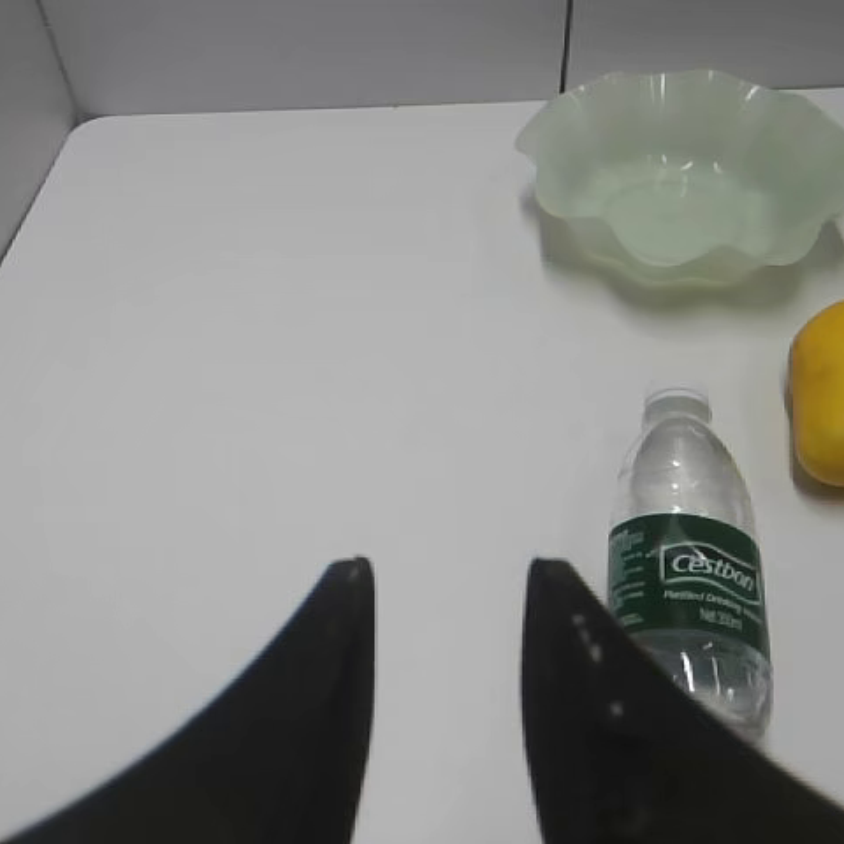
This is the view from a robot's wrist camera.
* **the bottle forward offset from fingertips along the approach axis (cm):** 19.0
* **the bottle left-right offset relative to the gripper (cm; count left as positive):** -9.9
